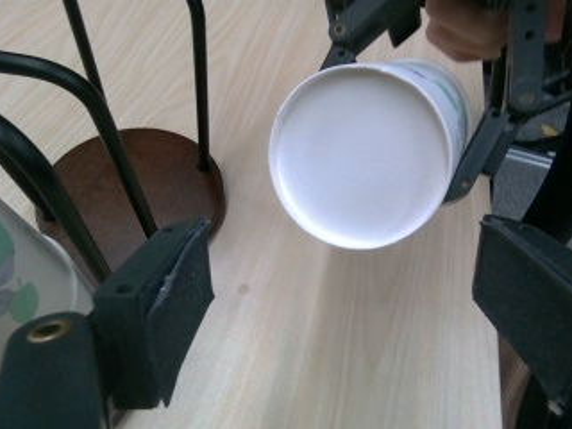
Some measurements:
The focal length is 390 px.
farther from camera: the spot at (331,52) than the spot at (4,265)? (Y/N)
Y
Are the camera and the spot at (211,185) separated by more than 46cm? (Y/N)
N
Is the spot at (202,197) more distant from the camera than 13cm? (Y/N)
Y
